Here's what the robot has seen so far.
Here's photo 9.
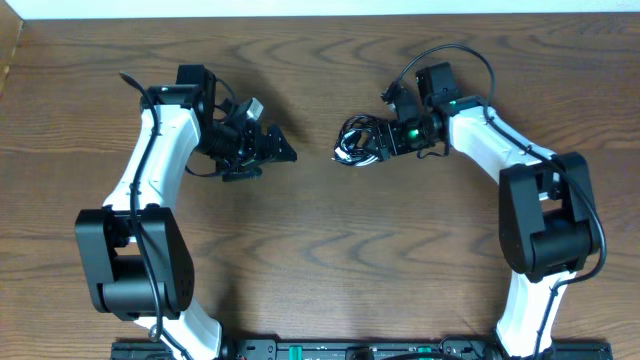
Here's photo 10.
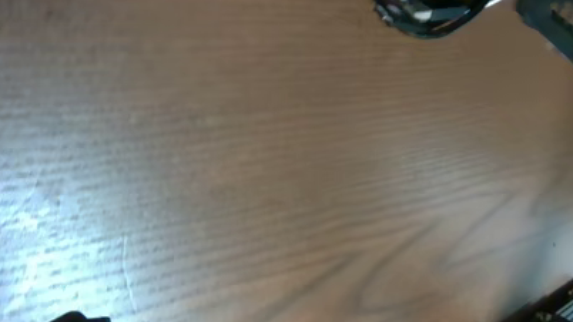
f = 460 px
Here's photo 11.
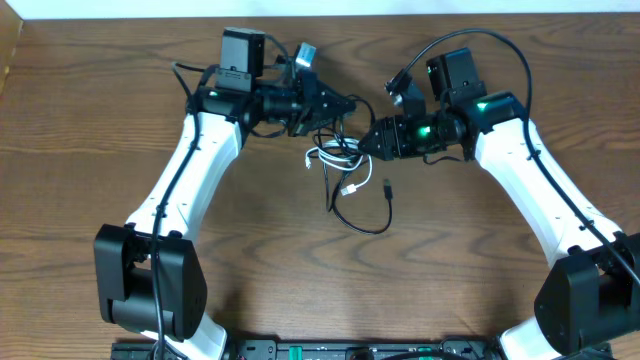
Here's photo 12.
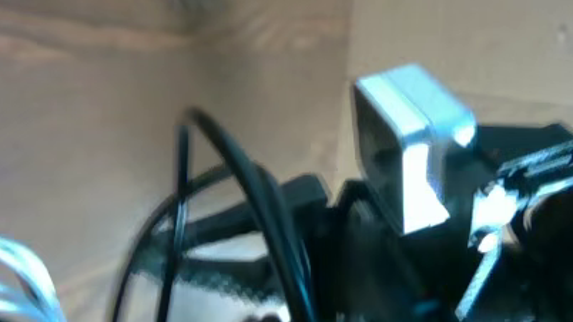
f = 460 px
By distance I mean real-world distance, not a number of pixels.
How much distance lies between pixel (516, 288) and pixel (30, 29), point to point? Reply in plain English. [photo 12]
30.3 cm or so.

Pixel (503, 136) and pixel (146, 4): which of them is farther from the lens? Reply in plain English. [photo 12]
I'd go with pixel (146, 4).

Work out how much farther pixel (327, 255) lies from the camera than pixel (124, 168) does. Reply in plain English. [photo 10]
My estimate is 9.3 cm.

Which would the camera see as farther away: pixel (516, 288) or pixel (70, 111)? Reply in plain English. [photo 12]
That's pixel (70, 111).

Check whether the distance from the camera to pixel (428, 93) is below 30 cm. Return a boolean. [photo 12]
true

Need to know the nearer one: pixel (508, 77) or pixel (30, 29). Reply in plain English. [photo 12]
Pixel (30, 29), it seems.

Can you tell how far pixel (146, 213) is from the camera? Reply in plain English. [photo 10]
About 19.9 cm from the camera.

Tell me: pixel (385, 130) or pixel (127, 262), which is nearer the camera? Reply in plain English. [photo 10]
Pixel (127, 262) is closer.

